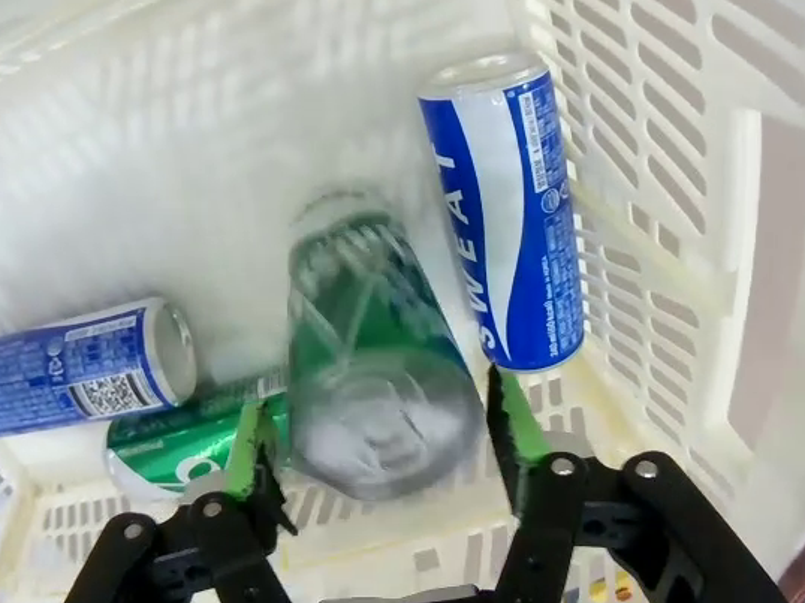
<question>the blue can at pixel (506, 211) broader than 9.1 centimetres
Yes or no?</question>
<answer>No</answer>
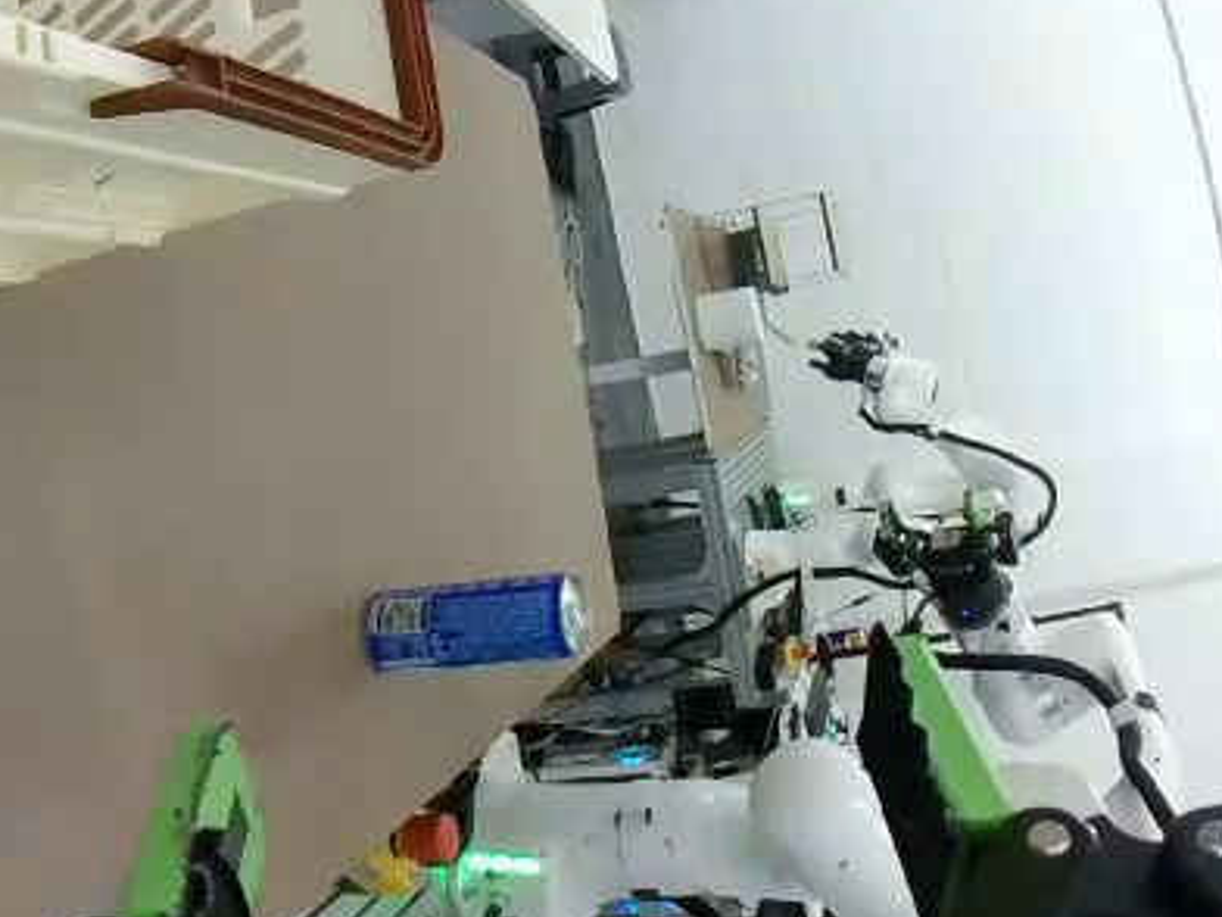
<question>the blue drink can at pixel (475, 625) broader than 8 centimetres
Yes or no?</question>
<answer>No</answer>
